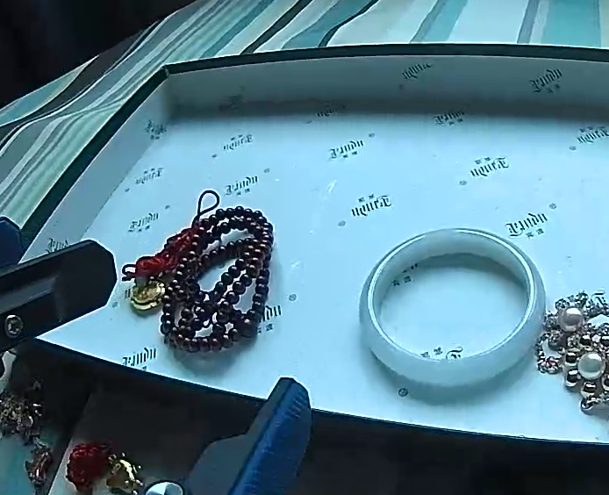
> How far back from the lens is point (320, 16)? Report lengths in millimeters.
479 millimeters.
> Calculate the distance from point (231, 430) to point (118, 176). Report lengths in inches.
7.8 inches.
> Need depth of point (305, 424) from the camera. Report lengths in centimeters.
11.8 centimeters.
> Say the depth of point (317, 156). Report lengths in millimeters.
290 millimeters.
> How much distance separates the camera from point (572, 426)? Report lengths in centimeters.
15.3 centimeters.
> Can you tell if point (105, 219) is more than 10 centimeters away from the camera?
Yes.
